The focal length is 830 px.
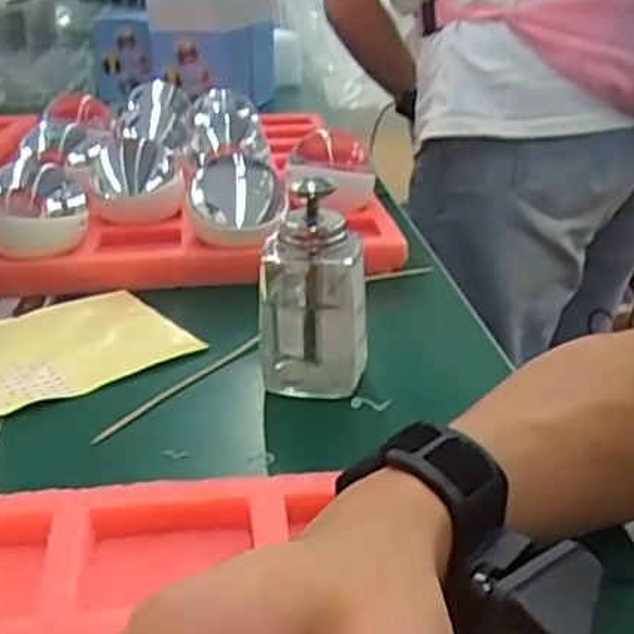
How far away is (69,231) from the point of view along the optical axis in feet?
2.033

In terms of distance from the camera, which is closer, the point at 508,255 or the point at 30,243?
the point at 30,243

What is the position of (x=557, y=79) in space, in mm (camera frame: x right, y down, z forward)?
(237, -234, 815)

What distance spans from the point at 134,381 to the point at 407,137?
86.1 centimetres

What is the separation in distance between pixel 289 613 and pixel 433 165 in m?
0.817

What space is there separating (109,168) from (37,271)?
104mm

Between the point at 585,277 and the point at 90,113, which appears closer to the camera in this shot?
the point at 90,113

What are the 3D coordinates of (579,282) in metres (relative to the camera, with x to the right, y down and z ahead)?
(0.301, -0.040, 0.958)

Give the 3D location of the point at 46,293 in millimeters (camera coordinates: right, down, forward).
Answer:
(-199, -17, 613)

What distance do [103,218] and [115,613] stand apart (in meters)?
0.445

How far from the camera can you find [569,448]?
1.056 feet

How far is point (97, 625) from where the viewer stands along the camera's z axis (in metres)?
0.290

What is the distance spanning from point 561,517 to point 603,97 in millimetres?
598

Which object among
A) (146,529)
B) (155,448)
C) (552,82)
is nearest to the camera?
(146,529)

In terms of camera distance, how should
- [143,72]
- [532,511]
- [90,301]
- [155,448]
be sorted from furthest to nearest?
[143,72] → [90,301] → [155,448] → [532,511]

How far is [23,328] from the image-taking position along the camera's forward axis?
56.2 centimetres

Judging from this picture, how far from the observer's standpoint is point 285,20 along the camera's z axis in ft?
6.458

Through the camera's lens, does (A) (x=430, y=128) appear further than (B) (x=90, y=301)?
Yes

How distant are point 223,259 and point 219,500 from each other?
11.99 inches

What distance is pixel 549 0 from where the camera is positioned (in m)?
0.854

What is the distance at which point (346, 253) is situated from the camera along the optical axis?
454mm

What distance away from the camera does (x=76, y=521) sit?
33.6cm

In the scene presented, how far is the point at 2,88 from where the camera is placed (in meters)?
1.300
